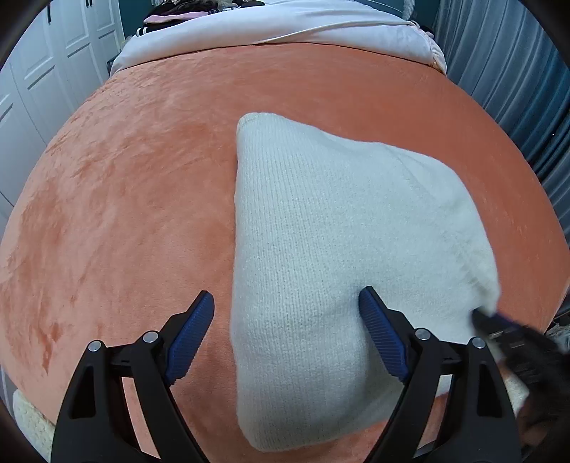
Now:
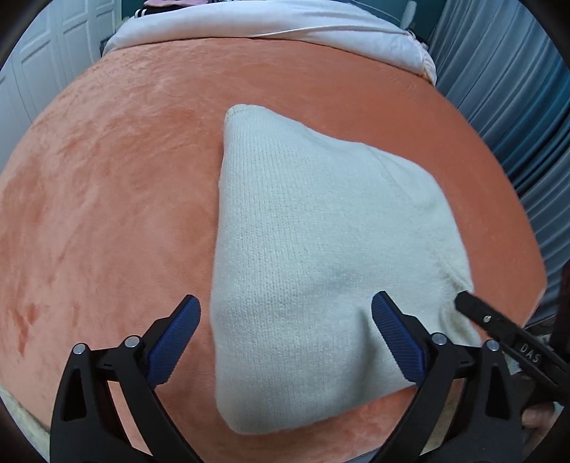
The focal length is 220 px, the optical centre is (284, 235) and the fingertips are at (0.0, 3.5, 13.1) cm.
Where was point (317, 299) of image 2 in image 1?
[338, 318]
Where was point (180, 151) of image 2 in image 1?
[194, 166]
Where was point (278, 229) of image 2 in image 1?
[296, 247]
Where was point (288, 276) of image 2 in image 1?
[308, 296]
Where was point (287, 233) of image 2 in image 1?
[306, 250]
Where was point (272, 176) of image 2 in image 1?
[287, 189]
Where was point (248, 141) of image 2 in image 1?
[260, 152]
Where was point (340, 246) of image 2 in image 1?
[361, 261]
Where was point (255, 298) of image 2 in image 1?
[274, 320]
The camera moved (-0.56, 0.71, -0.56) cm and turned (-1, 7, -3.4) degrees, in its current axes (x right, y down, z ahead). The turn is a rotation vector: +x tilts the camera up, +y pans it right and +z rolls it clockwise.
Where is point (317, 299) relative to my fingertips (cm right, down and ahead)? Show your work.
Match in image 1: (338, 318)
Lens distortion: too large to triangulate
Depth ≈ 11.9 cm
Right of the camera ≈ 1.9 cm
Down from the camera ≈ 3.6 cm
From the fingertips = (right, down, depth) − fingertips = (1.9, 3.6, 11.9) − (0.0, 3.5, 13.1) = (1.9, 0.1, -1.2) cm
Would the fingertips close on that exact spot? yes
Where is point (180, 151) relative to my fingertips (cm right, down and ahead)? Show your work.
Match in image 1: (194, 166)
Lens distortion: too large to triangulate
Depth ≈ 22.7 cm
Right of the camera ≈ -12.4 cm
Down from the camera ≈ -10.0 cm
From the fingertips = (right, down, depth) − fingertips = (-12.4, -10.0, 22.7) − (0.0, 3.5, 13.1) = (-12.4, -13.5, 9.6) cm
Would the fingertips close on that exact spot? no
